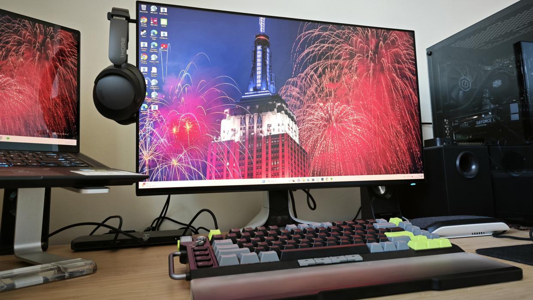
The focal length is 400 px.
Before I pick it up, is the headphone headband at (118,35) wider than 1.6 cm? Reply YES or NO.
YES
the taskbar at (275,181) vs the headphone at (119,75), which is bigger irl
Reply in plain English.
When the taskbar at (275,181) is compared to the headphone at (119,75), the one with the greater longest dimension is the taskbar.
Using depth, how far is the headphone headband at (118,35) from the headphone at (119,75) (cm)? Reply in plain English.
A string stretched from the headphone headband at (118,35) to the headphone at (119,75) would measure 7.8 cm.
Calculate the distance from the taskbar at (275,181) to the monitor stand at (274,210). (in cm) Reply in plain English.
Straight-line distance, the taskbar at (275,181) to the monitor stand at (274,210): 8.3 cm.
